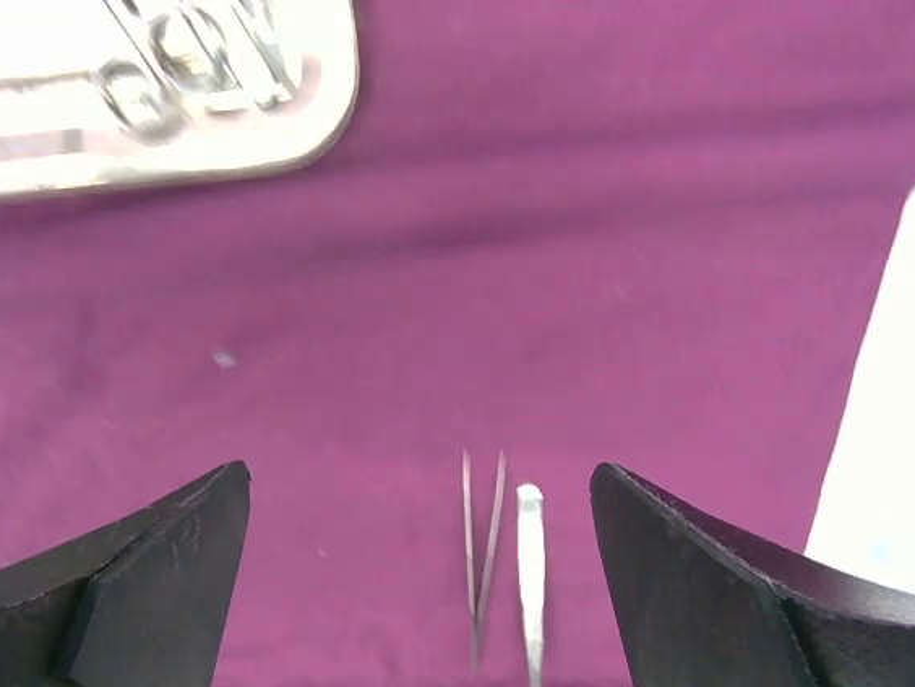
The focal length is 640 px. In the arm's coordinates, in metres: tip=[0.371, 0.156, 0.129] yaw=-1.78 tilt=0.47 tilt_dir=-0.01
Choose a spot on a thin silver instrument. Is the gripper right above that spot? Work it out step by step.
Thin silver instrument: pixel (529, 496)
Spot straight below the gripper: (450, 330)
Gap right in the image ≈ 0.037 m
Gap up in the image ≈ -0.077 m
Image right, in the arm's axes = (cos(yaw), sin(yaw)) = (cos(-1.78), sin(-1.78)) = (-0.208, -0.978)
Image up, in the arm's axes = (-sin(yaw), cos(yaw)) = (0.978, -0.208)
Move = gap right × image right + gap up × image up = 0.037 × (-0.208, -0.978) + (-0.077) × (0.978, -0.208) = (-0.083, -0.020) m
Goal = tip + move = (0.371, 0.156) + (-0.083, -0.020) = (0.288, 0.136) m
Length of the move = √((-0.083)² + (-0.020)²) = 0.085 m
Lined up (within 0.02 m)? 0.085 ≥ 0.02, so no
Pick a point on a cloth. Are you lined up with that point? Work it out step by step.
Cloth: pixel (591, 236)
Spot straight below the gripper: (450, 330)
Gap right in the image ≈ 0.050 m
Gap up in the image ≈ 0.038 m
Image right, in the arm's axes = (cos(yaw), sin(yaw)) = (cos(-1.78), sin(-1.78)) = (-0.208, -0.978)
Image up, in the arm's axes = (-sin(yaw), cos(yaw)) = (0.978, -0.208)
Move = gap right × image right + gap up × image up = 0.050 × (-0.208, -0.978) + 0.038 × (0.978, -0.208) = (0.027, -0.057) m
Goal = tip + move = (0.371, 0.156) + (0.027, -0.057) = (0.398, 0.099) m
Length of the move = √(0.027² + (-0.057)²) = 0.063 m
Lined up (within 0.02 m)? 0.063 ≥ 0.02, so no
